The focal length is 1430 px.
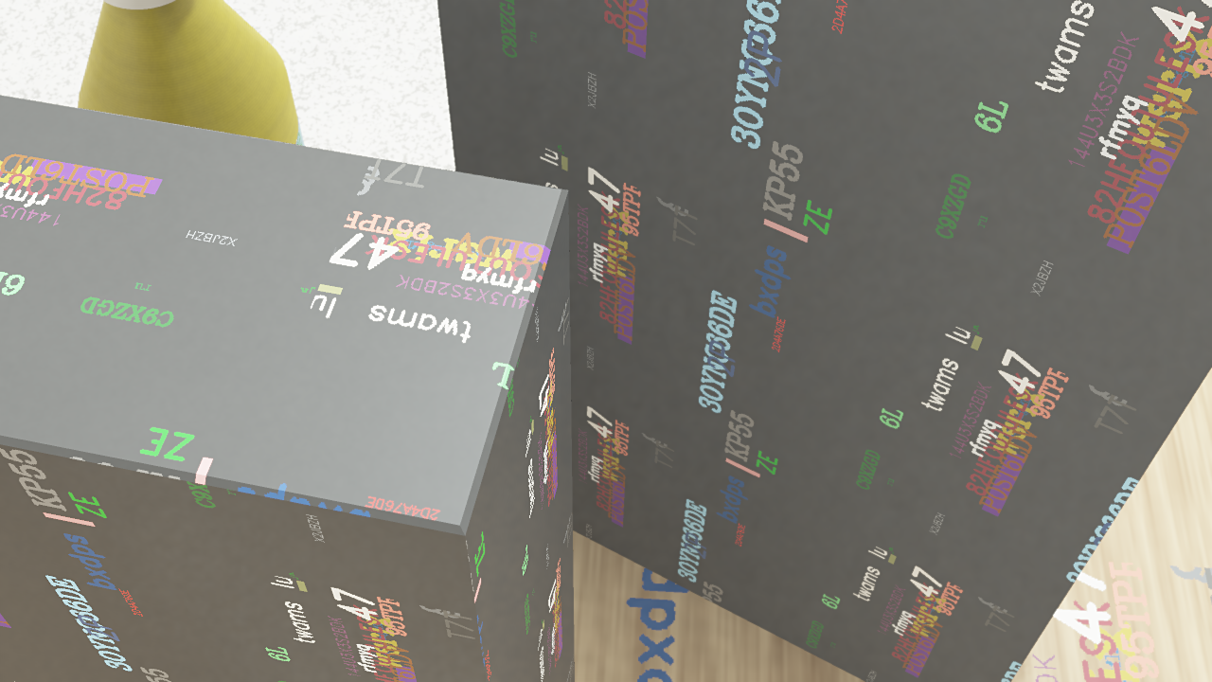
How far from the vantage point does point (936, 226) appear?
0.293 m

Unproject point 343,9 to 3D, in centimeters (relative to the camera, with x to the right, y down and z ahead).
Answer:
(-30.5, -38.4, 165.9)

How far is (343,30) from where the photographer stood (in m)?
1.639

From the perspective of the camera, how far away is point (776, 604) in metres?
0.455

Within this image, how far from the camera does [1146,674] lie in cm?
46.6

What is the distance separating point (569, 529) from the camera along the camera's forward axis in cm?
27.1

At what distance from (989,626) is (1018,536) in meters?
0.050

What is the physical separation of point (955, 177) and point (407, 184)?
0.420 feet

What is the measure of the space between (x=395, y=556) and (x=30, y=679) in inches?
4.21

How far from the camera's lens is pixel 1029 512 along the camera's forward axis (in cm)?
34.9

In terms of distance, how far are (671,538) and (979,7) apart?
0.811 ft

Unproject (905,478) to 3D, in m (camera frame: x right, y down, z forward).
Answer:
(0.077, 0.035, 0.366)

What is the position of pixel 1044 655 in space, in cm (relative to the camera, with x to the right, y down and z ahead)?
(14.4, 10.3, 47.0)

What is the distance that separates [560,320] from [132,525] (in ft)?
0.216

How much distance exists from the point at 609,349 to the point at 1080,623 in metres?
0.200

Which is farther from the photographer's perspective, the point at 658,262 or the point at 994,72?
the point at 658,262

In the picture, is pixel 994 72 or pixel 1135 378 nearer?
pixel 994 72

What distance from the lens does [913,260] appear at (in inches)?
11.95

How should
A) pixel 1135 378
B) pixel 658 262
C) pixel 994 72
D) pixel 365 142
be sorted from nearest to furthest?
pixel 994 72
pixel 1135 378
pixel 658 262
pixel 365 142

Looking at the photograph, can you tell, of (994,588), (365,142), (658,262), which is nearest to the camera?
(658,262)

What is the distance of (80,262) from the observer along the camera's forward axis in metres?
0.187

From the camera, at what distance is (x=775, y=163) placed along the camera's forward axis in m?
0.304

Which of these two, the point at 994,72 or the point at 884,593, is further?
the point at 884,593
